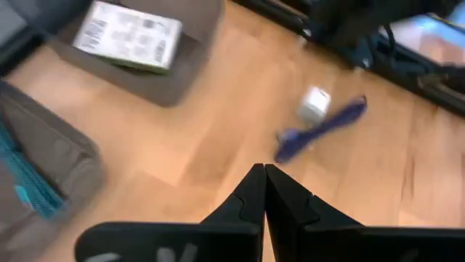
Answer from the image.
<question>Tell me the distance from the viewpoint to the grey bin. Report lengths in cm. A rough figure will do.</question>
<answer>30 cm.</answer>
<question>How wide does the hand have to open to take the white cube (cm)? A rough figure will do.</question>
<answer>4 cm.</answer>
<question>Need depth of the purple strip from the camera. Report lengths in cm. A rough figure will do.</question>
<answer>32 cm.</answer>
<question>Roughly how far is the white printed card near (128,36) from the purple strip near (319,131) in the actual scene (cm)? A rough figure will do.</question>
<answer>28 cm.</answer>
